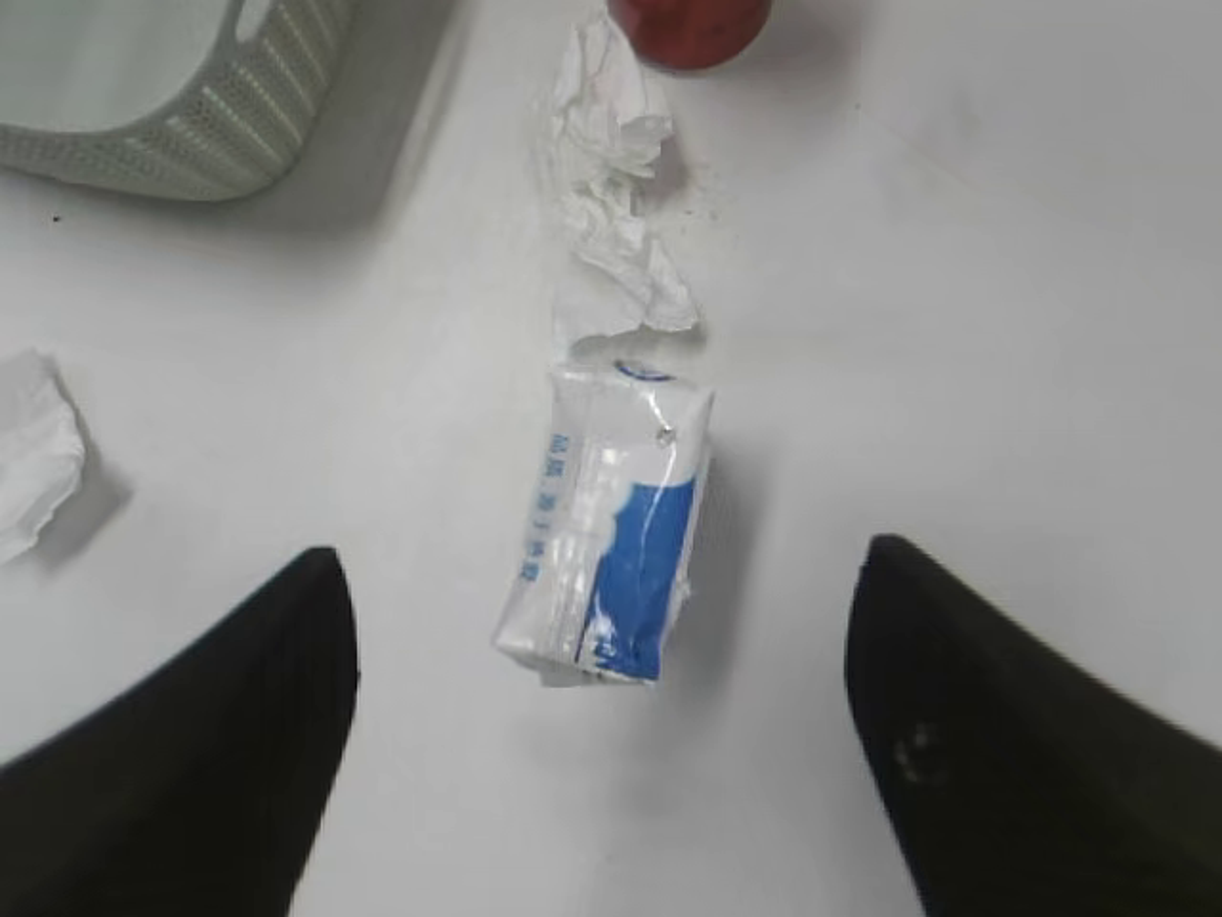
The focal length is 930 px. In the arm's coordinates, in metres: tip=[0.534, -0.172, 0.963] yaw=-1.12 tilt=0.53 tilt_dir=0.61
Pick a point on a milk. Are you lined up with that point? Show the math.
Milk: pixel (608, 526)
Spot straight below the gripper: (630, 578)
Error right in the image ≈ -0.005 m
Error up in the image ≈ 0.011 m
Image right, in the arm's axes = (cos(yaw), sin(yaw)) = (cos(-1.12), sin(-1.12)) = (0.436, -0.900)
Image up, in the arm's axes = (-sin(yaw), cos(yaw)) = (0.900, 0.436)
Move = error right × image right + error up × image up = -0.005 × (0.436, -0.900) + 0.011 × (0.900, 0.436) = (0.008, 0.009) m
Target = tip + move = (0.534, -0.172) + (0.008, 0.009) = (0.542, -0.163) m
Length of the move = √(0.008² + 0.009²) = 0.012 m
Lined up (within 0.02 m)? 0.012 < 0.02, so yes
